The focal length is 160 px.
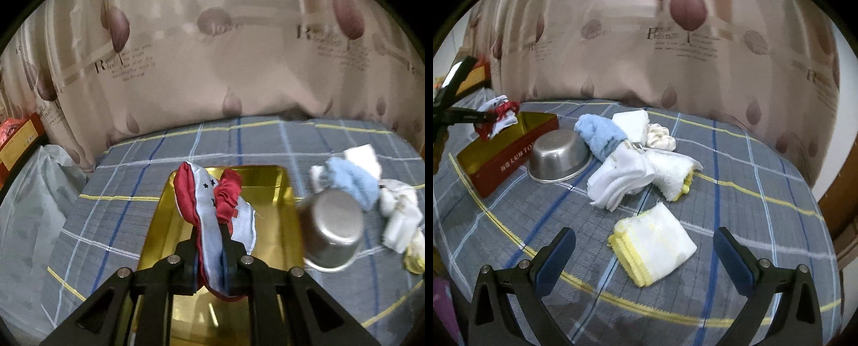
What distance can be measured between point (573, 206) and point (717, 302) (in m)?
0.202

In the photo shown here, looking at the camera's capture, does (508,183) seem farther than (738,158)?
No

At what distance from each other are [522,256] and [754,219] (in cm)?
31.5

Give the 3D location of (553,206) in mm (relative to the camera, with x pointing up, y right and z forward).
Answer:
(-34, -119, 190)

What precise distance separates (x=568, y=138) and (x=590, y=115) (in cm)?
7.2

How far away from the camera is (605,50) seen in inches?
15.08

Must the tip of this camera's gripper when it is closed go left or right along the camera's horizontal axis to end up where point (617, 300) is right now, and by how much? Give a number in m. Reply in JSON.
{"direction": "left", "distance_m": 0.025}

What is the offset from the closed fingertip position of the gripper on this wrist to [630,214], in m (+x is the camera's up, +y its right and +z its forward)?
(-0.004, -0.018, 0.069)

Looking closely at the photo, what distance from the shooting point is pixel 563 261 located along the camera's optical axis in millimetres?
80

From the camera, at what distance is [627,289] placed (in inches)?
5.05

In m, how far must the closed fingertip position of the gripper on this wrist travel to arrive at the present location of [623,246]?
0.030

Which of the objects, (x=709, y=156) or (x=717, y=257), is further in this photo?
(x=709, y=156)

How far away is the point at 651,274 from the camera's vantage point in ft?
0.401

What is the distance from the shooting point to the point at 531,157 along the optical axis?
221 millimetres

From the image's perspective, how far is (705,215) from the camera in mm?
205

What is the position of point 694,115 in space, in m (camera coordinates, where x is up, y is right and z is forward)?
(0.197, 0.149, 0.450)

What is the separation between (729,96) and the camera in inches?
14.80

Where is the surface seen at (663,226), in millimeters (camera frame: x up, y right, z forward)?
(-44, 19, 154)

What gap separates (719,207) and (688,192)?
0.169 ft

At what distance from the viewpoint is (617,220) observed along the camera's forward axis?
19.0 centimetres

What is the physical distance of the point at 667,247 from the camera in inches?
5.60

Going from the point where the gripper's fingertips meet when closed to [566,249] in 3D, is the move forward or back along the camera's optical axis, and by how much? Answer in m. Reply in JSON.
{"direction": "back", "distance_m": 0.042}

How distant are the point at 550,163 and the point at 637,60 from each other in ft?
1.270

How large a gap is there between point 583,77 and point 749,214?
0.606 m

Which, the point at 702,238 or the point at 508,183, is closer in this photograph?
the point at 702,238

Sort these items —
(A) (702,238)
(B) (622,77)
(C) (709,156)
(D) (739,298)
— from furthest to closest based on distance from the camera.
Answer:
(B) (622,77), (C) (709,156), (A) (702,238), (D) (739,298)

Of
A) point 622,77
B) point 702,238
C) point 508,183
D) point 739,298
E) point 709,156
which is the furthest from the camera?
point 622,77
